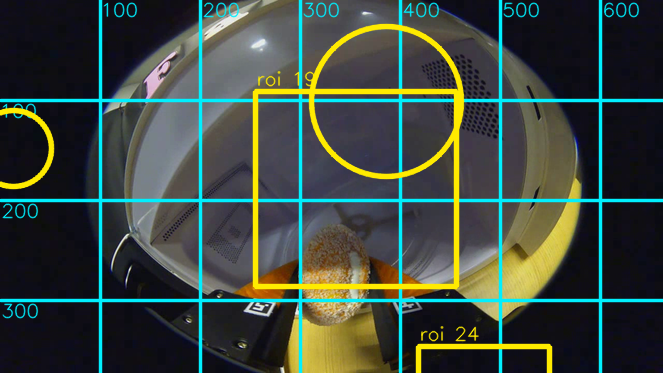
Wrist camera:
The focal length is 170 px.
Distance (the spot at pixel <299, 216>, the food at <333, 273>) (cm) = 22
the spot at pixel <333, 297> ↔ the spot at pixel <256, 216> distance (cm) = 24
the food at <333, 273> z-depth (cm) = 10
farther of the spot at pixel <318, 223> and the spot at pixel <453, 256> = spot at pixel <318, 223>
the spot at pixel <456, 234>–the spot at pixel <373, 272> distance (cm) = 9
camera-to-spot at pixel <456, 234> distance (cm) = 12
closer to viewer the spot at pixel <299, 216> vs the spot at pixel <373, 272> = spot at pixel <373, 272>
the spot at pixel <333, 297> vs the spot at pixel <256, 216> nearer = spot at pixel <333, 297>
